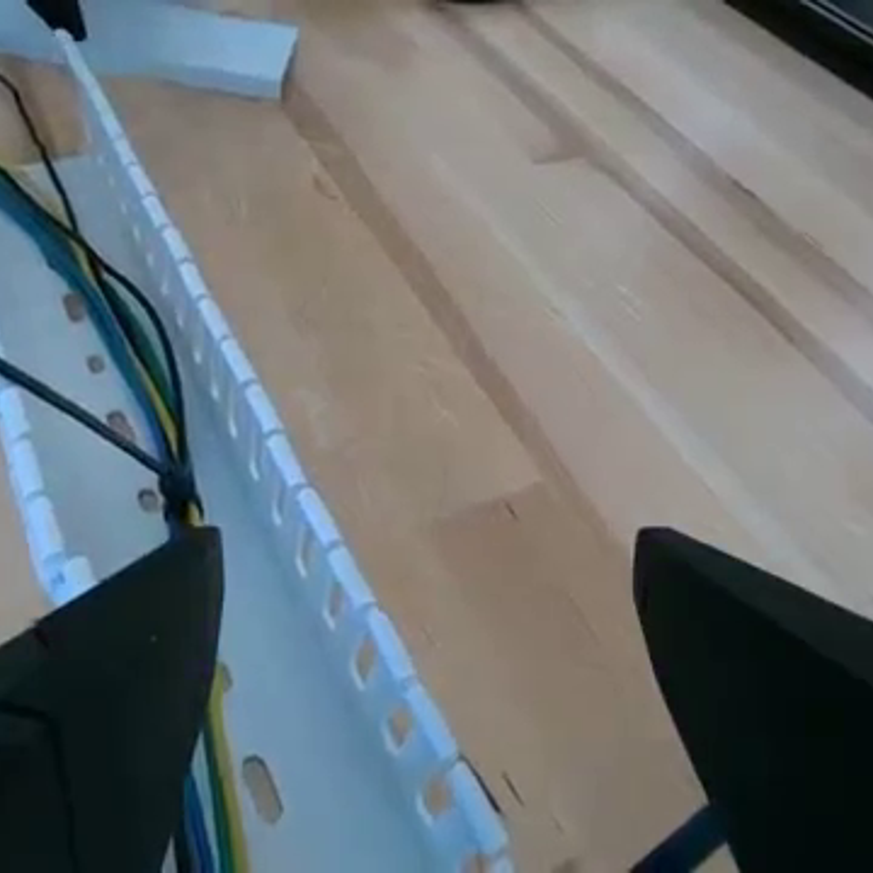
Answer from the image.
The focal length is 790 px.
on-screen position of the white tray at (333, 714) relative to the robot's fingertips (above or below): below
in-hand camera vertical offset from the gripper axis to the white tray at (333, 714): 60 mm down
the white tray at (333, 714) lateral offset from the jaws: 21 mm to the left
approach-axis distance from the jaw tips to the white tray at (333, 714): 42 mm
